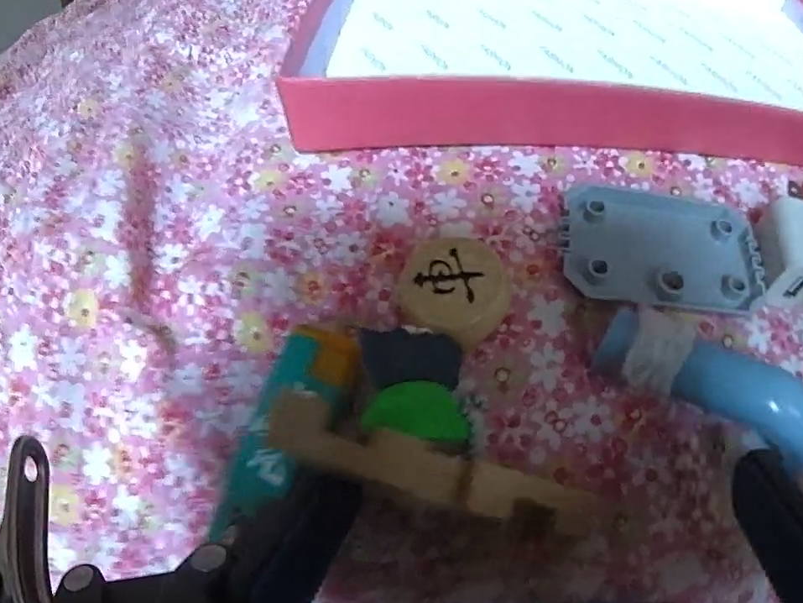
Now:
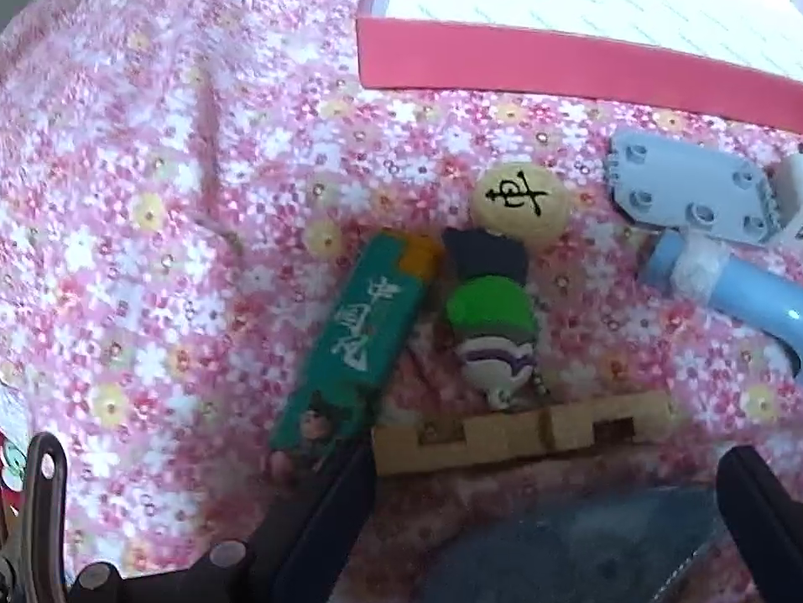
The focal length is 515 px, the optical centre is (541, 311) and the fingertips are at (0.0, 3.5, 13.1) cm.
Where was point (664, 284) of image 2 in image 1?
[617, 376]
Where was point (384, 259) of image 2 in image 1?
[299, 363]
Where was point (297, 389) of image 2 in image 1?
[222, 501]
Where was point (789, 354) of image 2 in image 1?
[770, 445]
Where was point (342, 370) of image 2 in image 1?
[258, 485]
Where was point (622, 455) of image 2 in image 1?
[558, 581]
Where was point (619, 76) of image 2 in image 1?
[579, 120]
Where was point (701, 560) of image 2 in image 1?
out of view
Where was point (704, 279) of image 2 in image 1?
[660, 373]
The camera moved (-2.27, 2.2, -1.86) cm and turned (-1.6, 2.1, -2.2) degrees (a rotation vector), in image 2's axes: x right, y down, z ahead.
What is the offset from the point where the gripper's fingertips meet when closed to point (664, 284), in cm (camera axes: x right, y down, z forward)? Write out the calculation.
Same point in image 1: (617, 376)
Lens distortion: small
Corrected for the turn = (617, 376) rotated by (1.6, -2.1, 2.2) degrees = (595, 364)
Disparity in y = 364 - 284 = 80 px
Pixels from centre = 364 - 311 = 53 px
Depth = (focal length * move down - pixels from centre * move ahead) / disparity = (515 * 2.2 - 53 * (-1.86)) / 80 = (1133 - (-98.58)) / 80 = 1231.58 / 80 = 15.4 cm
Right of the camera = (x - centre x) * depth / focal length = (664 - 541) * 15.4 / 515 = 3.7 cm
Down from the camera = (y - centre y) * depth / focal length = (284 - 311) * 15.4 / 515 = -0.8 cm
Offset = (right, down, depth) - fingertips = (3.7, -0.8, 15.4) - (0.0, 3.5, 13.1) = (3.7, -4.3, 2.3) cm
Between the fingers? no
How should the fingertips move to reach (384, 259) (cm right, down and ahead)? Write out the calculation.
Same point in image 1: (299, 363)
Lens distortion: too large to triangulate
Estimated depth ~ 13.8 cm
Right of the camera ~ -4.4 cm
Down from the camera ~ -1.5 cm
Offset = (right, down, depth) - fingertips = (-4.4, -1.5, 13.8) - (0.0, 3.5, 13.1) = (-4.4, -5.0, 0.7) cm
Between the fingers? no
